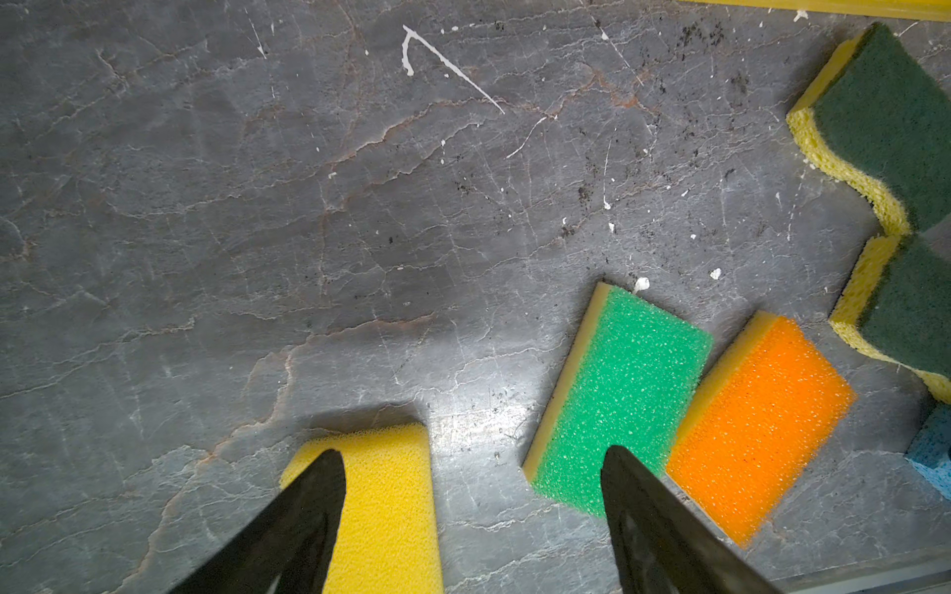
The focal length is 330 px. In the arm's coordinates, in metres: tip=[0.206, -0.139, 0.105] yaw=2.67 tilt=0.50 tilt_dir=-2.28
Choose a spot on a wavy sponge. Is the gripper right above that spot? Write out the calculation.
Wavy sponge: at (388, 545)
Spot straight below the gripper: (449, 379)
Offset right in the picture ≈ -0.031 m
Offset up in the picture ≈ -0.069 m
Picture right, in the arm's axes = (cos(yaw), sin(yaw)) = (cos(2.67), sin(2.67)) = (-0.891, 0.454)
Picture up, in the arm's axes = (-sin(yaw), cos(yaw)) = (-0.454, -0.891)
Move = offset right × picture right + offset up × picture up = -0.031 × (-0.891, 0.454) + (-0.069) × (-0.454, -0.891) = (0.059, 0.047) m
Target = tip + move = (0.206, -0.139) + (0.059, 0.047) = (0.265, -0.092) m
Distance to move = √(0.059² + 0.047²) = 0.075 m
Lined up (within 0.02 m)? 0.075 ≥ 0.02, so no
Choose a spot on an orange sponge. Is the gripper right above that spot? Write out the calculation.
Orange sponge: at (770, 403)
Spot straight below the gripper: (449, 379)
Offset right in the picture ≈ 0.190 m
Offset up in the picture ≈ -0.015 m
Picture right, in the arm's axes = (cos(yaw), sin(yaw)) = (cos(2.67), sin(2.67)) = (-0.891, 0.454)
Picture up, in the arm's axes = (-sin(yaw), cos(yaw)) = (-0.454, -0.891)
Move = offset right × picture right + offset up × picture up = 0.190 × (-0.891, 0.454) + (-0.015) × (-0.454, -0.891) = (-0.162, 0.100) m
Target = tip + move = (0.206, -0.139) + (-0.162, 0.100) = (0.044, -0.039) m
Distance to move = √((-0.162)² + 0.100²) = 0.190 m
Lined up (within 0.02 m)? 0.190 ≥ 0.02, so no
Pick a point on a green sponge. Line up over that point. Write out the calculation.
Green sponge: at (639, 353)
Spot straight below the gripper: (449, 379)
Offset right in the picture ≈ 0.105 m
Offset up in the picture ≈ 0.015 m
Picture right, in the arm's axes = (cos(yaw), sin(yaw)) = (cos(2.67), sin(2.67)) = (-0.891, 0.454)
Picture up, in the arm's axes = (-sin(yaw), cos(yaw)) = (-0.454, -0.891)
Move = offset right × picture right + offset up × picture up = 0.105 × (-0.891, 0.454) + 0.015 × (-0.454, -0.891) = (-0.100, 0.034) m
Target = tip + move = (0.206, -0.139) + (-0.100, 0.034) = (0.106, -0.105) m
Distance to move = √((-0.100)² + 0.034²) = 0.106 m
Lined up already (within 0.02 m)? 0.106 ≥ 0.02, so no
